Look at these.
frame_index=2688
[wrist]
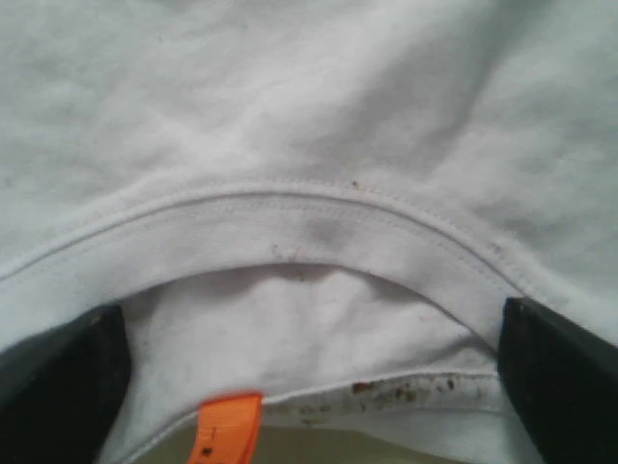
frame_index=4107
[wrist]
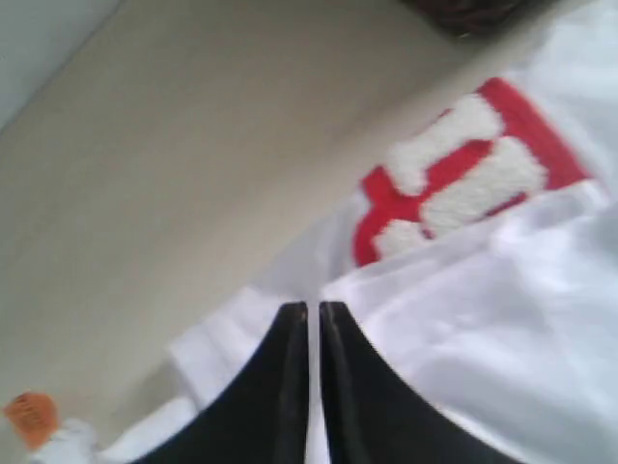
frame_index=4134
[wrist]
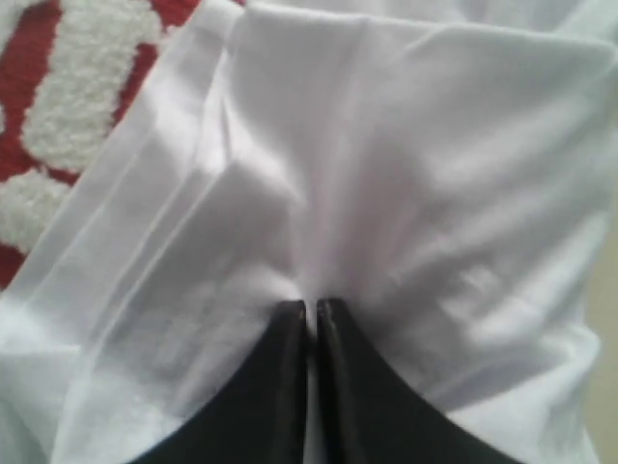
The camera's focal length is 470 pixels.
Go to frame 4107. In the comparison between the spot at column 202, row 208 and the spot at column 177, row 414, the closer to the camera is the spot at column 177, row 414.
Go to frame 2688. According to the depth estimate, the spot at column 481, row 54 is thirteen centimetres from the camera.
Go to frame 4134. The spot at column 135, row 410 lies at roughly twelve centimetres from the camera.
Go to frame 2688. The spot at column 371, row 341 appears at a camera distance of twelve centimetres.
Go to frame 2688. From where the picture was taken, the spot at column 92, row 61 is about twelve centimetres away.
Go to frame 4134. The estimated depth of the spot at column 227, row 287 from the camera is twelve centimetres.
